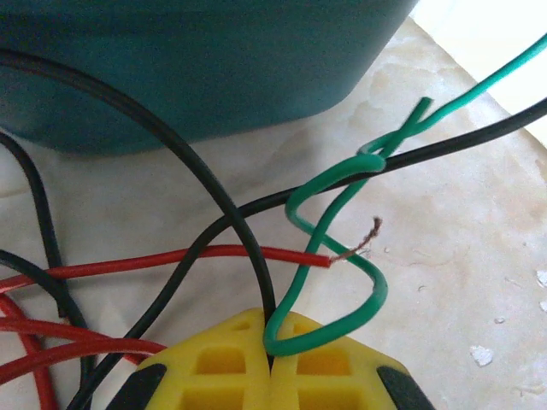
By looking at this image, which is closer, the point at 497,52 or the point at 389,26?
the point at 389,26

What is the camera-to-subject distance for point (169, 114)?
0.09m

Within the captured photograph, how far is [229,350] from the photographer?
2.81 inches

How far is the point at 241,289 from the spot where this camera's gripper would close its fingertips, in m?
0.02

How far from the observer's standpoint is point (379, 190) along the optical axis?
13.0 centimetres

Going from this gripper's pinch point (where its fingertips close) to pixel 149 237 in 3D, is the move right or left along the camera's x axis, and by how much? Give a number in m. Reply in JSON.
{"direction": "left", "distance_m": 0.037}

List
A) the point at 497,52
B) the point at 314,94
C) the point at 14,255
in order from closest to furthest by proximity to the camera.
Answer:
the point at 14,255
the point at 314,94
the point at 497,52

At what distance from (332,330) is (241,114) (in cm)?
7.0

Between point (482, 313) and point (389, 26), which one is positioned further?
point (482, 313)

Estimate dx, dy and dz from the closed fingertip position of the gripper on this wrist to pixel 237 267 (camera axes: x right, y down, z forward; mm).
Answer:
(-10, -16, 11)

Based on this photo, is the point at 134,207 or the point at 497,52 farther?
the point at 497,52

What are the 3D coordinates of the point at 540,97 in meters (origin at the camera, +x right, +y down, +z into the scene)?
(0.120, -0.048, 0.146)

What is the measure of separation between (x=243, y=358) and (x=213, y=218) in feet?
0.17

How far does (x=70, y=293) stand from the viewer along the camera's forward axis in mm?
92

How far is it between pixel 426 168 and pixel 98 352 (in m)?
0.13

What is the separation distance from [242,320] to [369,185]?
0.246ft

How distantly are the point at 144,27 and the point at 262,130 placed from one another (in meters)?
0.07

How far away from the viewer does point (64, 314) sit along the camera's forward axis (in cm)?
8.7

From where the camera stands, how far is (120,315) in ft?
0.30

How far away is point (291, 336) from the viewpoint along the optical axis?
75 mm

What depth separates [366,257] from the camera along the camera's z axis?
0.12m

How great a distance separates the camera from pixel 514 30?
0.14m

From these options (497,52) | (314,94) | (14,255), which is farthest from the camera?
(497,52)

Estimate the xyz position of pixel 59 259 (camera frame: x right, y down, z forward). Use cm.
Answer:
(-5.9, 1.4, 9.4)

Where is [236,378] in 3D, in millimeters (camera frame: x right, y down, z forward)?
(-6, 31, 60)

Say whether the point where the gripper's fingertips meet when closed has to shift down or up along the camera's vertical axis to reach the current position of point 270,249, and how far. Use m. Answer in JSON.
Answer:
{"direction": "up", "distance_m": 0.023}
